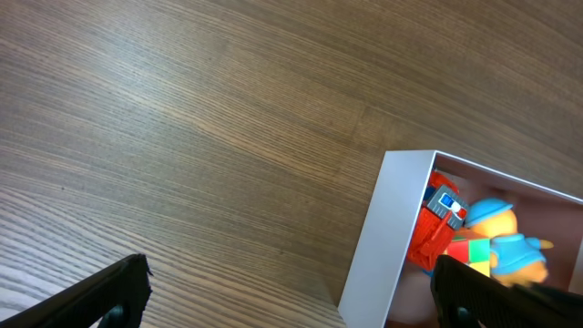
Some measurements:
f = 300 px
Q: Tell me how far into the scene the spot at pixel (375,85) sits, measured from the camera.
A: 0.336 m from the camera.
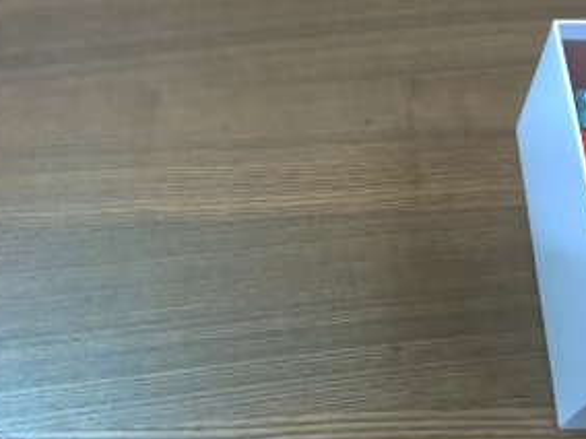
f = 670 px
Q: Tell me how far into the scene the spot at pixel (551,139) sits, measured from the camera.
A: 0.337 m from the camera.
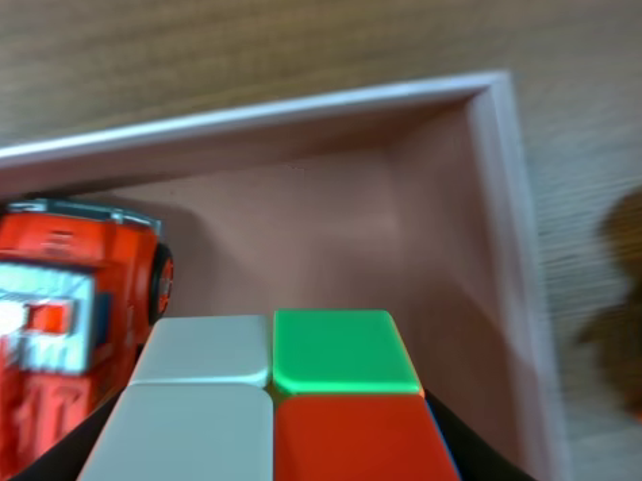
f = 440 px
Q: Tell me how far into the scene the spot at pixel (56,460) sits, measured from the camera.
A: 0.056 m from the camera.
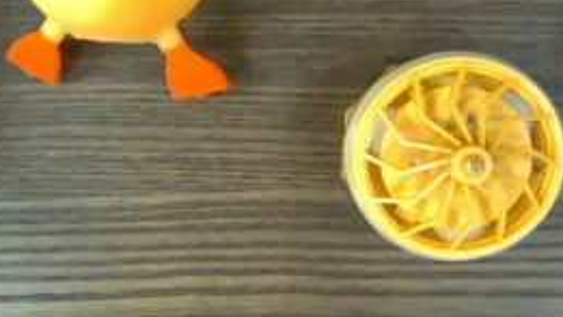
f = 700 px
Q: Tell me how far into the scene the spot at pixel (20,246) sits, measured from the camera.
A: 0.200 m from the camera.
